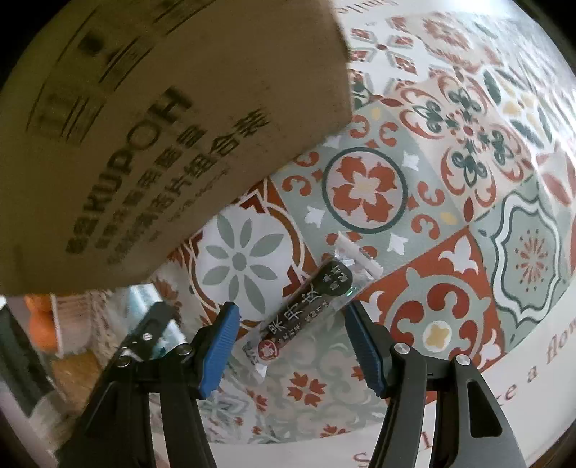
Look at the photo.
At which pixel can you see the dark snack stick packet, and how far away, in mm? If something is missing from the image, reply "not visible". (306,306), 115 millimeters
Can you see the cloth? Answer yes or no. Yes
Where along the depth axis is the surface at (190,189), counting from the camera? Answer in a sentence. The depth is 103 millimeters.
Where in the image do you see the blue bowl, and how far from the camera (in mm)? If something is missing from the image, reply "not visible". not visible
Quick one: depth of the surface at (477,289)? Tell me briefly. About 98 millimeters.
